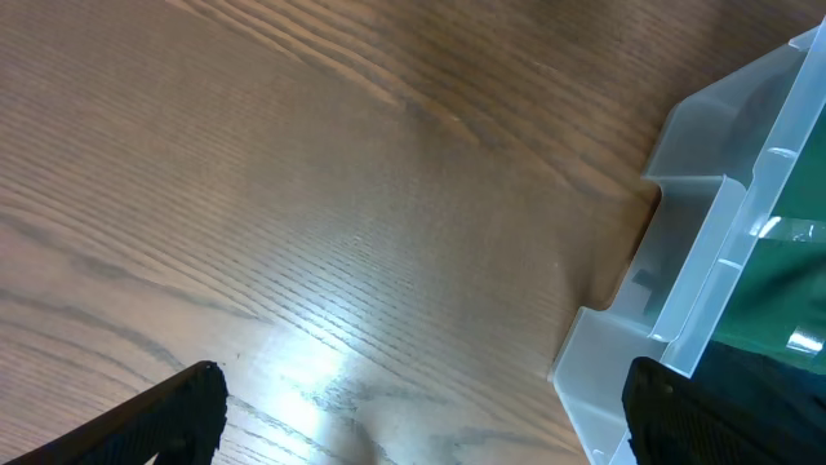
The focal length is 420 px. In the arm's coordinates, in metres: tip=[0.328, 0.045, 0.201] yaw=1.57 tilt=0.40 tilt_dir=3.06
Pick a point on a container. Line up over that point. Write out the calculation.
Container: pixel (738, 128)
Where the gripper would land: (403, 261)
Gap right in the picture: about 0.195 m
Gap up in the picture: about 0.088 m
Picture right, in the arm's axes = (cos(yaw), sin(yaw)) = (cos(1.57), sin(1.57)) = (0.001, 1.000)
Picture up, in the arm's axes = (-sin(yaw), cos(yaw)) = (-1.000, 0.001)
Move = gap right * picture right + gap up * picture up = 0.195 * (0.001, 1.000) + 0.088 * (-1.000, 0.001) = (-0.088, 0.195) m
Target = tip + move = (0.328, 0.045) + (-0.088, 0.195) = (0.240, 0.240) m
Distance to move = sqrt((-0.088)^2 + 0.195^2) = 0.214 m
Lined up already (within 0.02 m)? 0.214 >= 0.02, so no
